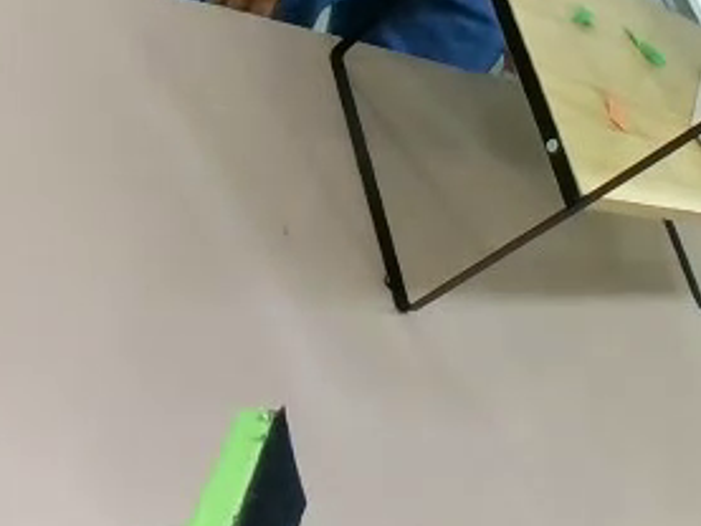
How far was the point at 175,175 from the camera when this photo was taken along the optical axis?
558 mm

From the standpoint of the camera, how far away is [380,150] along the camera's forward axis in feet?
2.23

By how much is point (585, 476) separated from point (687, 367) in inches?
8.23

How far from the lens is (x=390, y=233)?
0.64m

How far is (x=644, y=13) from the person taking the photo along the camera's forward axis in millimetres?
661

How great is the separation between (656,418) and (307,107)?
15.02 inches

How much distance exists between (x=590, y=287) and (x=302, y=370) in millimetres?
320

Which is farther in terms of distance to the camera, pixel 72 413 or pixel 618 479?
pixel 618 479

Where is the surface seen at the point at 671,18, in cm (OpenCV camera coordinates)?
(26.0, -19.9, 69.3)

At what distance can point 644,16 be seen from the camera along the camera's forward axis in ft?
2.16

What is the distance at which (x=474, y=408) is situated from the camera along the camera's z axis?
0.61m

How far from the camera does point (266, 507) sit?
0.416 ft

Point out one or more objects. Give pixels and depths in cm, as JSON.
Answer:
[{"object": "table", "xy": [34, 307], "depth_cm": 46.0}, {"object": "shelf", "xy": [638, 170], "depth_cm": 48.5}]

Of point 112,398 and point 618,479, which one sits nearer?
point 112,398

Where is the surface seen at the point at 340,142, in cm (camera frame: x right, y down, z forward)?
(-0.8, -8.7, 66.4)

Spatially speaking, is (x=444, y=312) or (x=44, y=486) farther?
(x=444, y=312)

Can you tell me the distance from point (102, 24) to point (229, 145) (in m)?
0.12

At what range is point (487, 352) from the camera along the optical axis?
644 millimetres
